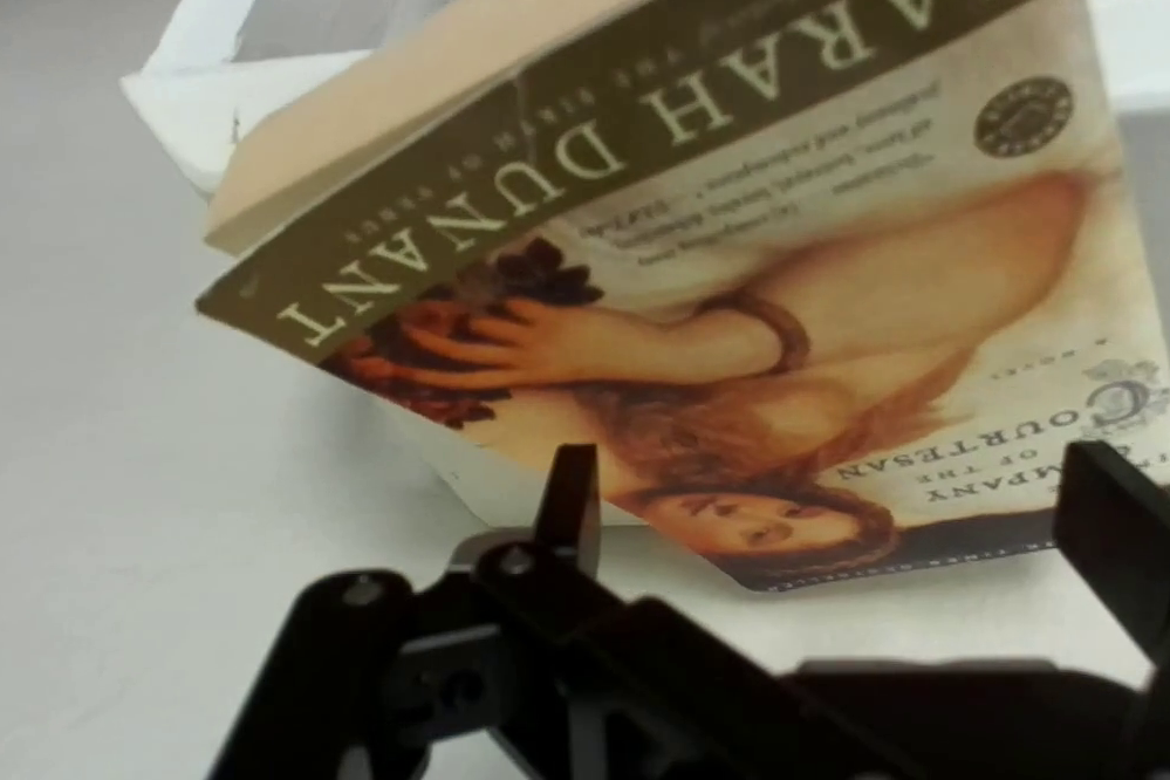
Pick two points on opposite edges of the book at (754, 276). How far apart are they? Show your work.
True span ~ 13.6 cm
Endpoints: (332, 372), (1129, 191)
Span in pixels = sqrt((1129 - 332)**2 + (372 - 191)**2) = 817 px
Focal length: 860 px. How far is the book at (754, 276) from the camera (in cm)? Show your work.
Distance from the camera = focal length * true span / span in pixels = 860 * 13.6 / 817 = 14.3 cm
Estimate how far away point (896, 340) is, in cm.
15.7
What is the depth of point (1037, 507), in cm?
20.9
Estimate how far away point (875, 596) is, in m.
0.298
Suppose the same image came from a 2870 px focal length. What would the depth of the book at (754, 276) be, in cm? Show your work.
Distance from the camera = focal length * true span / span in pixels = 2870 * 13.6 / 817 = 47.8 cm
